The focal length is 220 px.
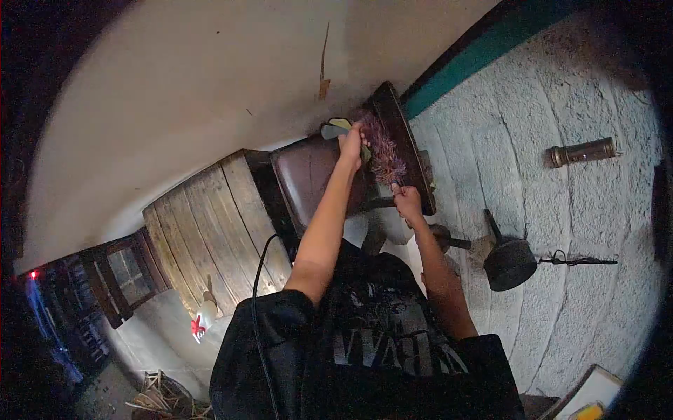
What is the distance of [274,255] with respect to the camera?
789 millimetres

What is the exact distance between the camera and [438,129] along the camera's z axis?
2.500 ft

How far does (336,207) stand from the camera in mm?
417

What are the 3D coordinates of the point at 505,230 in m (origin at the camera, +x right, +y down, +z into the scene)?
(0.545, 0.058, 0.553)

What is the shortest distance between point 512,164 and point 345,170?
19.10 inches

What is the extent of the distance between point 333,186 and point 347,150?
3.70 inches

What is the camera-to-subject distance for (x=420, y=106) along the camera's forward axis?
78.6 cm

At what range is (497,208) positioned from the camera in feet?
1.876

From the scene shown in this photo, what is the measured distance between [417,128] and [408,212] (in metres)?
0.621

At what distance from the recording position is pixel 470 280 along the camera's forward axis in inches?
33.58

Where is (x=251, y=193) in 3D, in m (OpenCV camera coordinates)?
(-0.329, -0.072, 0.745)

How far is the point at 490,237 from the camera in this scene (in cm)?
65.2

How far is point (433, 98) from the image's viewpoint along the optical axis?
2.227 ft

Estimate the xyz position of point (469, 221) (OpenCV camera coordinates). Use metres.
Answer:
(0.532, 0.035, 0.772)

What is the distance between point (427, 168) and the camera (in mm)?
812
